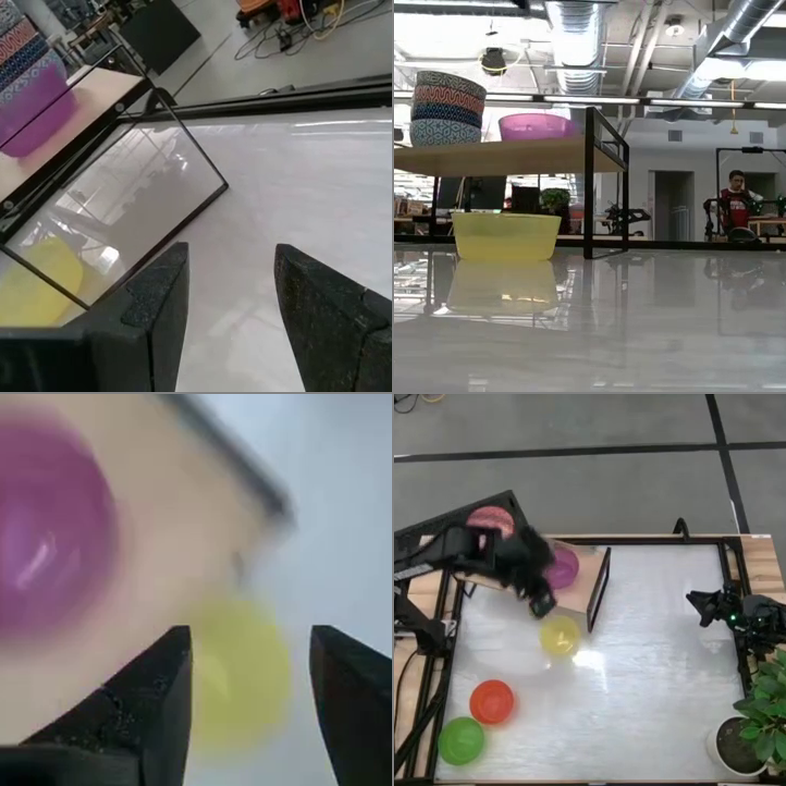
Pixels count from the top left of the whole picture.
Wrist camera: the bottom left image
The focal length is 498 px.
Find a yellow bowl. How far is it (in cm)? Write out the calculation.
Location: (240, 667)
Opposite edges: (240, 593), (240, 750)
Span in pixels = 750 - 593 = 157 px
Actual span ≈ 14.9 cm
Depth = focal length · actual span / span in pixels = 498 · 14.9 / 157 = 47.3 cm
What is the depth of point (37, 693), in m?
0.270
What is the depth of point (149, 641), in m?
0.283
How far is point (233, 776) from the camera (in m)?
0.464
